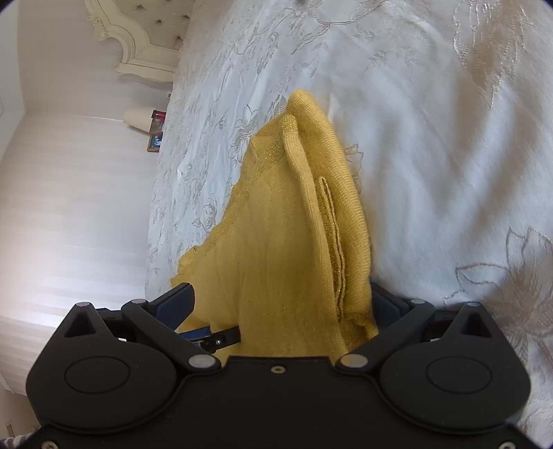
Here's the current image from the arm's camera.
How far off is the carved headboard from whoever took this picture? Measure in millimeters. 1113 mm
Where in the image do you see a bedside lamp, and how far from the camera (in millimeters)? (138,119), 1570 mm
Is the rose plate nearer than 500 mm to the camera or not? not visible
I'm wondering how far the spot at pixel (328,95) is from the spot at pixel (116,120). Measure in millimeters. 2212 mm
